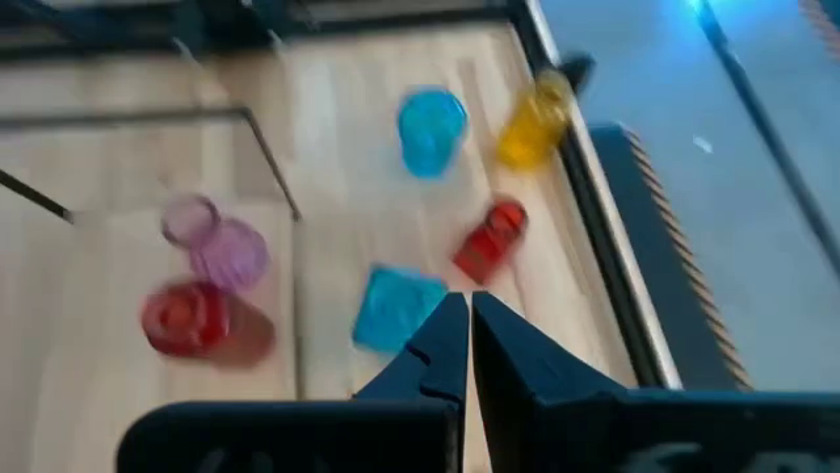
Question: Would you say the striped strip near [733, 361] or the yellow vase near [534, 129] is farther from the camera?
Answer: The striped strip.

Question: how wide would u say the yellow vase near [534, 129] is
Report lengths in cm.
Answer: Around 5.5 cm across.

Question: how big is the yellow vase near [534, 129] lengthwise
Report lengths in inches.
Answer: It measures roughly 4.4 in.

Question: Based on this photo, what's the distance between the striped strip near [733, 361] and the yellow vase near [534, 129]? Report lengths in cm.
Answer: Straight line: 129.2 cm.

